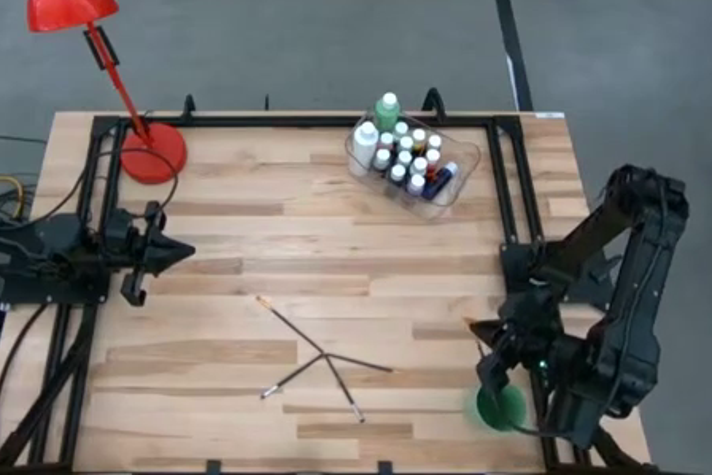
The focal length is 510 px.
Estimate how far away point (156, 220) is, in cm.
88.0
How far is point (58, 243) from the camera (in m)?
0.76
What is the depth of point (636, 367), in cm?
56.0
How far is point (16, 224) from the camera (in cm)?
84.8
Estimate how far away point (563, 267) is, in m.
0.87
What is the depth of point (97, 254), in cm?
82.8
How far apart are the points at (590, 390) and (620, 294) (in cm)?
11.9
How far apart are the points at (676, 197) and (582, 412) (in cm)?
30.4
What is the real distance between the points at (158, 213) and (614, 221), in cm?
72.4
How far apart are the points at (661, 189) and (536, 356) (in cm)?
27.6
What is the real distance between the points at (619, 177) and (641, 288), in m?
0.17
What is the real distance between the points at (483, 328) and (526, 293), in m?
0.11
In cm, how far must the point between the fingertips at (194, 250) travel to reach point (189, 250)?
0.9
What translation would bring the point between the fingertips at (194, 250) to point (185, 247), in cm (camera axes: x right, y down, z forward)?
-1.5, -0.6, -0.3
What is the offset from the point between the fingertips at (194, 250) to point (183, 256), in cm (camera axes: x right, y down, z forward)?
-1.8, 1.0, 0.0
